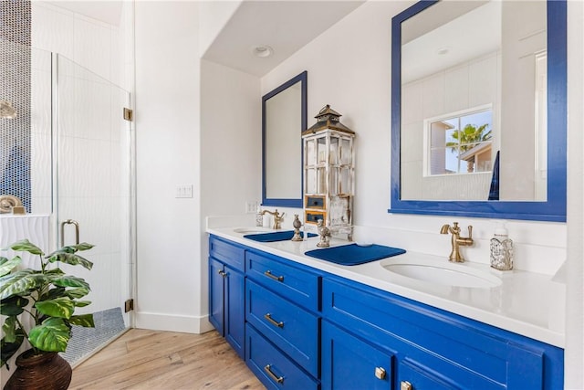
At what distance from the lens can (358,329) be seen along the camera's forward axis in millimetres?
960

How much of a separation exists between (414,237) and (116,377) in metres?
2.00

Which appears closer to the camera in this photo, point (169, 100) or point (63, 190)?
point (63, 190)

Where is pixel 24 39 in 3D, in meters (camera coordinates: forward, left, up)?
(1.88, 1.91, 1.11)

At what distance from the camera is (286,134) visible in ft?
7.46

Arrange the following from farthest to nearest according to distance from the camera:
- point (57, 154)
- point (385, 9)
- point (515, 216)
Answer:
point (57, 154) → point (385, 9) → point (515, 216)

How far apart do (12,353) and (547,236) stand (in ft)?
7.50

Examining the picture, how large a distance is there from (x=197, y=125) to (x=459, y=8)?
1.87m

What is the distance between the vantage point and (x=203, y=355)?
1.90 meters

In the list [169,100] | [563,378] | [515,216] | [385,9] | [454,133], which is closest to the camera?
[563,378]

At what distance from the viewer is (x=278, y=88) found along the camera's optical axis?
7.63 feet

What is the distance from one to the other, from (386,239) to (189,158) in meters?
1.69

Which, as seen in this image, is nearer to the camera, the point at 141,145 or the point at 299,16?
the point at 299,16

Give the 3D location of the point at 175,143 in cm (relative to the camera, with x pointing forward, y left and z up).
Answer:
(225, 100, 44)

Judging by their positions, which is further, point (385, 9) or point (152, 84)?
point (152, 84)

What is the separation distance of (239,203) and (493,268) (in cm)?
191

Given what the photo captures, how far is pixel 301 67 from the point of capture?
2104mm

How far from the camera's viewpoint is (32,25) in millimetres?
1994

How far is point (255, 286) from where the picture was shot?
1575 mm

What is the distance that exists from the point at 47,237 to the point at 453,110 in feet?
7.31

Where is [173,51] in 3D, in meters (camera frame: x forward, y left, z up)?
(2.26, 1.02, 1.23)

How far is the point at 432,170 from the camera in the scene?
1.28m

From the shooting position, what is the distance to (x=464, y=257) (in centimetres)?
113
